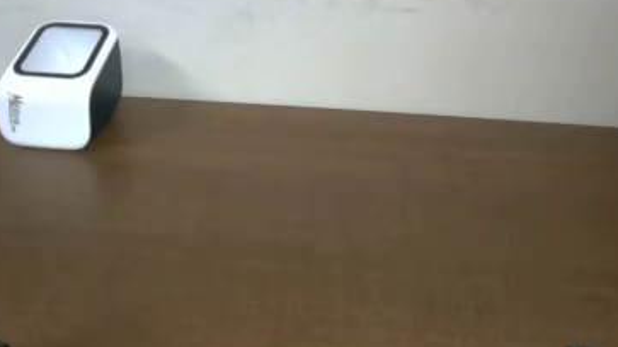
Prompt: Estimate the true distance between the spot at <491, 135> and the spot at <288, 4>.
Response: about 26 centimeters

Prompt: Distance of the spot at <397, 310> relative to the spot at <375, 63>?
Response: about 33 centimeters

Prompt: Where along the depth axis is the spot at <397, 310>, counting from the camera?
Response: about 35 centimeters

